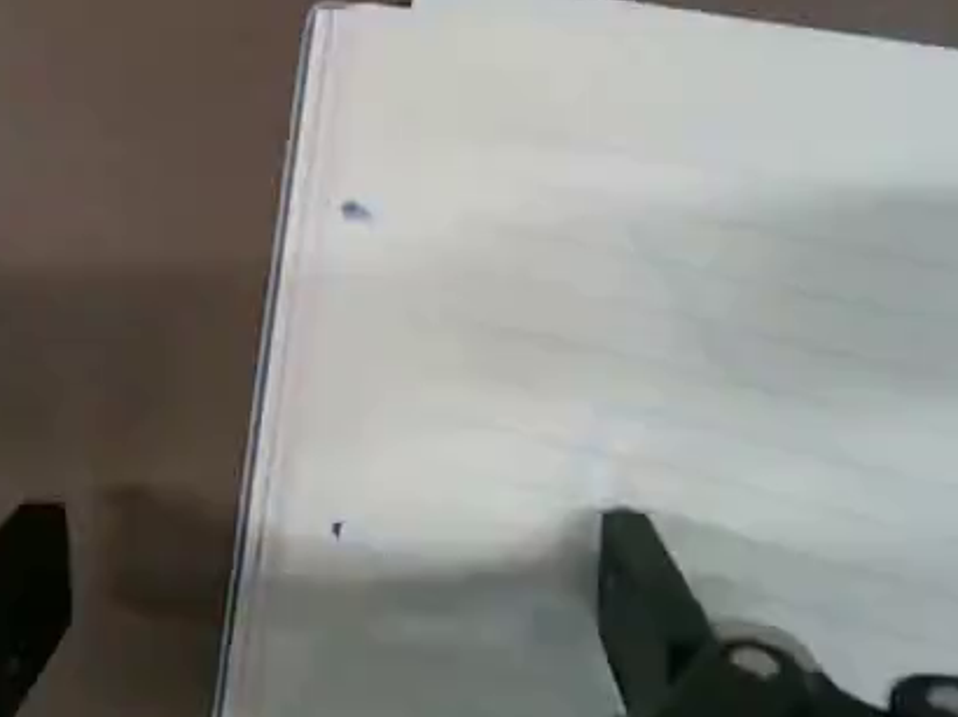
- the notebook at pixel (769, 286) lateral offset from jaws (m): 0.068 right
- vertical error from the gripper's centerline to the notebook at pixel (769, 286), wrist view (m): 0.043 up
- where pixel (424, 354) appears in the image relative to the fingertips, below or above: above
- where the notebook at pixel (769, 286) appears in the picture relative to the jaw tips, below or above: above
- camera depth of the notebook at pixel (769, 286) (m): 0.141
